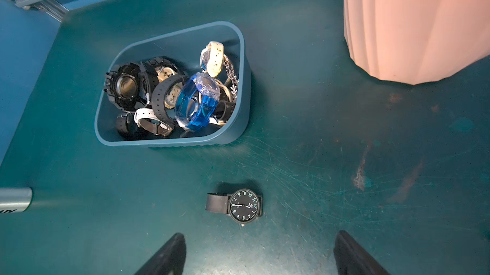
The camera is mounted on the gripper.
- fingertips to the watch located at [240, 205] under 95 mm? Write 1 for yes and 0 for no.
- 0
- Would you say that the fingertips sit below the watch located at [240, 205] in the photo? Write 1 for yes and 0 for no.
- 1
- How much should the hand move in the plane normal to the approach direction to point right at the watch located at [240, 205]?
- left by 20 mm and down by 81 mm
